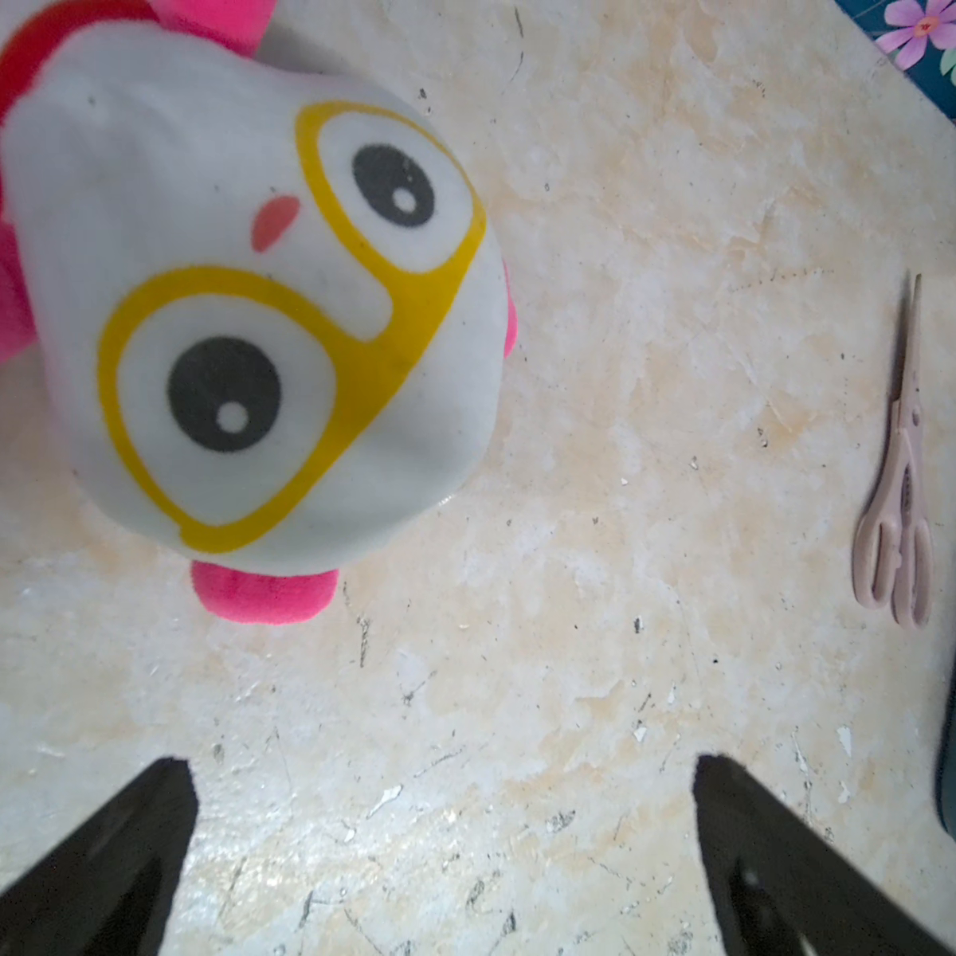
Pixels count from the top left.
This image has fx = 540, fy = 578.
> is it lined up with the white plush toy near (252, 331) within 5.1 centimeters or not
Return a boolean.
False
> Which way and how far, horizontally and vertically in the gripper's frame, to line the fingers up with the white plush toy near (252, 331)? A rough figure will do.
Shift 0.04 meters left and 0.07 meters up.
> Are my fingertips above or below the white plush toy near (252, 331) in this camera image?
The fingertips appear below the white plush toy near (252, 331) in the camera image.
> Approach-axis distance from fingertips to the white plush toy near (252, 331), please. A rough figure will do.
Estimated 0.04 meters.
